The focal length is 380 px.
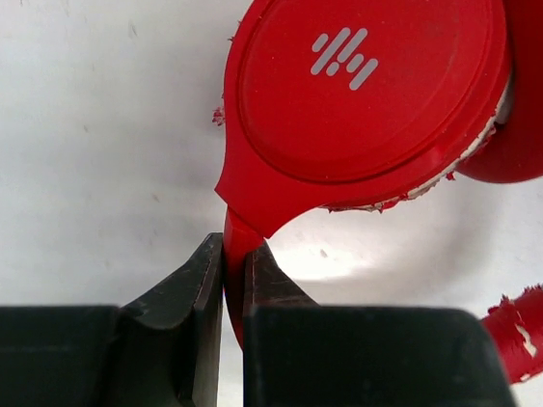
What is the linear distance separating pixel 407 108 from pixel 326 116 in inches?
0.81

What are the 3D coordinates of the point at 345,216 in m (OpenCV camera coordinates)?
(0.040, 0.007, 0.207)

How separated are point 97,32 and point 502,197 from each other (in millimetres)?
231

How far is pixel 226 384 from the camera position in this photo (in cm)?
21.2

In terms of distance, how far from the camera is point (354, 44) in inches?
3.97

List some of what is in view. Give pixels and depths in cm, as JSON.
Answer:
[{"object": "headphones", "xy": [365, 73], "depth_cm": 10.0}]

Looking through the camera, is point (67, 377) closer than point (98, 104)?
Yes

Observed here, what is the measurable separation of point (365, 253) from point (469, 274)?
0.215 ft

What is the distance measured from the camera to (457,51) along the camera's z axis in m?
0.093

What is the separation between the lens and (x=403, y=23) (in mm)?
97

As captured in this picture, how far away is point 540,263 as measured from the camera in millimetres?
230

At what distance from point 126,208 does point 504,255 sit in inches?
8.43

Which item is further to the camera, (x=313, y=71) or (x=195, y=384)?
(x=313, y=71)

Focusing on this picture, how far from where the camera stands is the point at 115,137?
182 mm

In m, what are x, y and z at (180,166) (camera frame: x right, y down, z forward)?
(-0.046, -0.019, 0.190)

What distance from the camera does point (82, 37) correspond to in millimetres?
173

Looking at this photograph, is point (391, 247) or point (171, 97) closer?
point (171, 97)

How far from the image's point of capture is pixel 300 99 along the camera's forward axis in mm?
107
